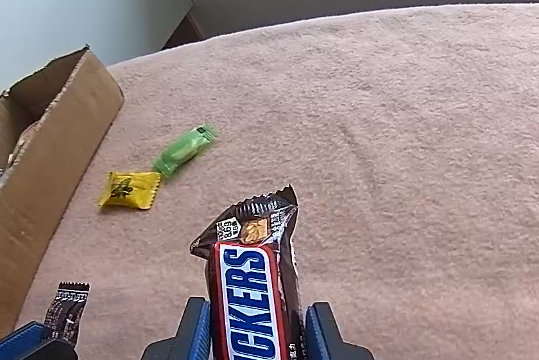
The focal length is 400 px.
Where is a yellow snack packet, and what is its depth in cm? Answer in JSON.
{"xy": [128, 189], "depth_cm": 25.5}
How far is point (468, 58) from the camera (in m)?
0.212
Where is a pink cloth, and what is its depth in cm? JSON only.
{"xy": [531, 195], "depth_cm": 15.2}
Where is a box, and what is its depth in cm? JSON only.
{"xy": [75, 99], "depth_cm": 28.8}
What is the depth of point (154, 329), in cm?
19.0
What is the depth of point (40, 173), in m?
0.258
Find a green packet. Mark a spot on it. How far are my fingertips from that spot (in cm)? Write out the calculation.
Where the fingertips would meet: pixel (256, 322), depth ≈ 12.9 cm
Green packet: pixel (196, 139), depth ≈ 26.0 cm
Forward = object depth - fingertip depth = 26.0 - 12.9 = 13.1 cm
Right of the fingertips ≈ -3.9 cm
Down from the fingertips ≈ -8.5 cm
Straight-line distance = sqrt(forward^2 + right^2 + down^2) = sqrt(13.1^2 + (-3.9)^2 + (-8.5)^2) = 16.1 cm
